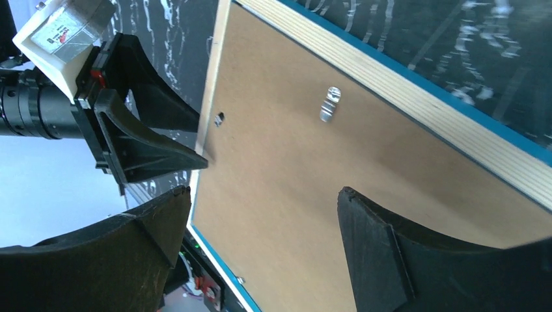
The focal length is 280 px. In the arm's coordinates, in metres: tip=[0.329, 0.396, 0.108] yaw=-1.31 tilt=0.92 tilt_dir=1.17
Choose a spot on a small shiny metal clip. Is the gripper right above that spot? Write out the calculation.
Small shiny metal clip: at (334, 92)
Going straight down, the gripper lands at: (342, 156)
Error right in the picture ≈ -0.009 m
Error up in the picture ≈ 0.044 m
Picture right, in the arm's axes = (cos(yaw), sin(yaw)) = (cos(-1.31), sin(-1.31)) = (0.258, -0.966)
Picture up, in the arm's axes = (-sin(yaw), cos(yaw)) = (0.966, 0.258)
Move = error right × picture right + error up × picture up = -0.009 × (0.258, -0.966) + 0.044 × (0.966, 0.258) = (0.040, 0.020) m
Target = tip + move = (0.329, 0.396) + (0.040, 0.020) = (0.369, 0.416) m
Distance to move = √(0.040² + 0.020²) = 0.045 m
Lined up (within 0.02 m)? 0.045 ≥ 0.02, so no
